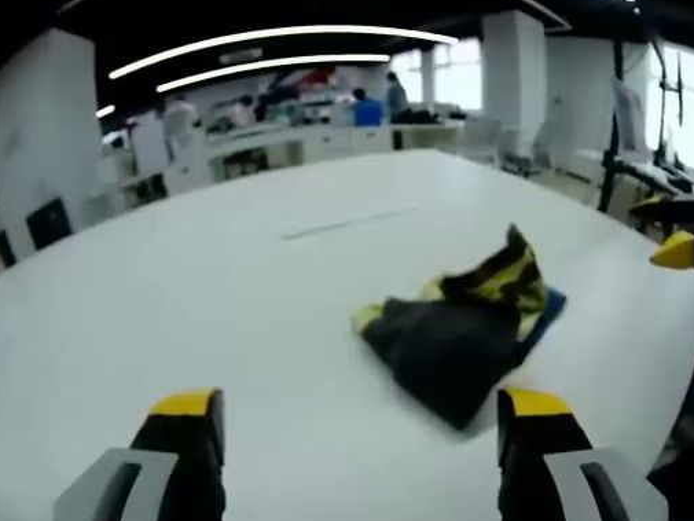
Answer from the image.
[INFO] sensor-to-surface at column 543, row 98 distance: 3.16 meters
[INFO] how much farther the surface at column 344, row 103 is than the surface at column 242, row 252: 2.13 meters
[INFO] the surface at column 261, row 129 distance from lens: 4.39 meters
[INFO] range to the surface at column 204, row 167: 1.95 meters
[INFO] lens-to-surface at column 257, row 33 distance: 3.47 meters
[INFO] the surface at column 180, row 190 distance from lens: 1.93 meters
